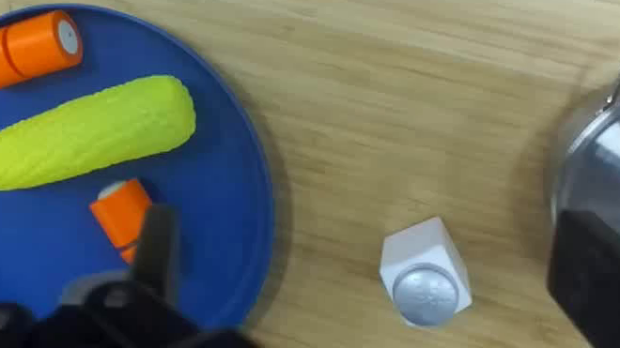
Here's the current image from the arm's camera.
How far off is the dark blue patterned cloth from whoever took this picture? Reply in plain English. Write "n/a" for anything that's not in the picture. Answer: n/a
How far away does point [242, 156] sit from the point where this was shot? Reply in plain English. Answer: I'd say 16.0 inches.
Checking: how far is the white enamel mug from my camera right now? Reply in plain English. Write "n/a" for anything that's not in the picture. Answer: n/a
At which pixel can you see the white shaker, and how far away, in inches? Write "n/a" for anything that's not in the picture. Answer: [425, 273], 13.8 inches
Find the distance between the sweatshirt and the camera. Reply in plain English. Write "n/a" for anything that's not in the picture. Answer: n/a
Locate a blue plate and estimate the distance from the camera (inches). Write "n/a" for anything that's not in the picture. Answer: [232, 212], 16.5 inches
